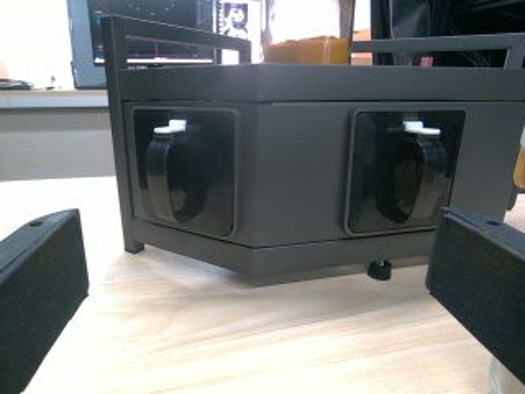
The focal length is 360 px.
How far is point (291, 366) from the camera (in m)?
0.150
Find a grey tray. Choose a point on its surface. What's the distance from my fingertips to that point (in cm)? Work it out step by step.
Where the fingertips would meet: pixel (253, 217), depth ≈ 11.2 cm
Grey tray: pixel (284, 164), depth ≈ 18.9 cm
Forward = object depth − fingertip depth = 18.9 − 11.2 = 7.7 cm
Right of the fingertips ≈ 2.4 cm
Down from the fingertips ≈ -2.3 cm
Distance = √(forward² + right² + down²) = √(7.7² + 2.4² + (-2.3)²) = 8.4 cm
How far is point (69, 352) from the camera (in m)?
0.158
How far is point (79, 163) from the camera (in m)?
1.545
